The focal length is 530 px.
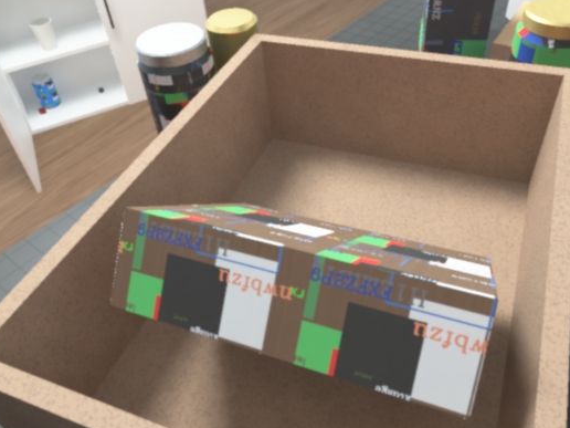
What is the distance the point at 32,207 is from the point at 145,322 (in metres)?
1.696

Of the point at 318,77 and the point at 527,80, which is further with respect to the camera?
the point at 318,77

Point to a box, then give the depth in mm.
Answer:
(315, 295), 270 mm

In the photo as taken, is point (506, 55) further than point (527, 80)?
Yes

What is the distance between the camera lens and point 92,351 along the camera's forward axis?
0.377 m

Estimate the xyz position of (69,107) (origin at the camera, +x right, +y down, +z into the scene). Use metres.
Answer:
(-0.962, -0.472, 2.386)

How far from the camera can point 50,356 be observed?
338 millimetres

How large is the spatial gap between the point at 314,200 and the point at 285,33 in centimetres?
245.5

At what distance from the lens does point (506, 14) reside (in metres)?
0.795

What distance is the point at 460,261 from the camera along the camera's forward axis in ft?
1.133

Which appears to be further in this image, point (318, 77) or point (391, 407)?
point (318, 77)

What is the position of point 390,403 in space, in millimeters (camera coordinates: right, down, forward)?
(74, 132, 367)

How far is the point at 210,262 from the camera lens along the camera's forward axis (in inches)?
11.40

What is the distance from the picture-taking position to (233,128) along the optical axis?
20.17 inches

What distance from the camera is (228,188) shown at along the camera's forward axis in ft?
1.732

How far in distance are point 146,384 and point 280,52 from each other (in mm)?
332

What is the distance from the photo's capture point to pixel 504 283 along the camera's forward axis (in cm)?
43.4

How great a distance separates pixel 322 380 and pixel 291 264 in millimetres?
147
